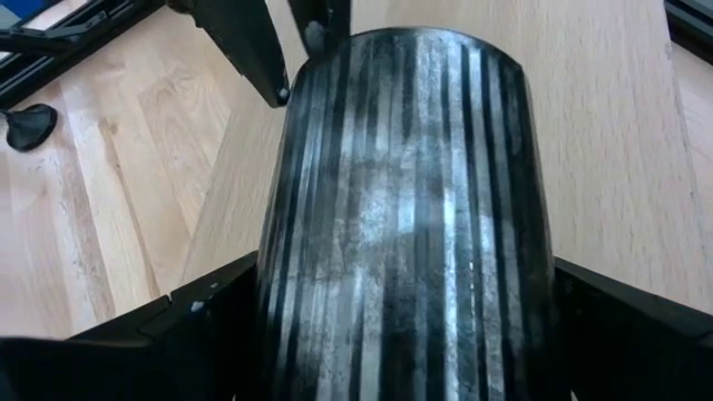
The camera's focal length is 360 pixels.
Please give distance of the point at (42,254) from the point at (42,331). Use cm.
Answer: 8.5 cm
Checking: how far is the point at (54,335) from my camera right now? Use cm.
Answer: 34.5 cm
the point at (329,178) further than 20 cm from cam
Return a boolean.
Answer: False
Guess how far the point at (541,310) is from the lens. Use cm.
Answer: 6.9 cm
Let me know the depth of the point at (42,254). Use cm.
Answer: 38.6 cm
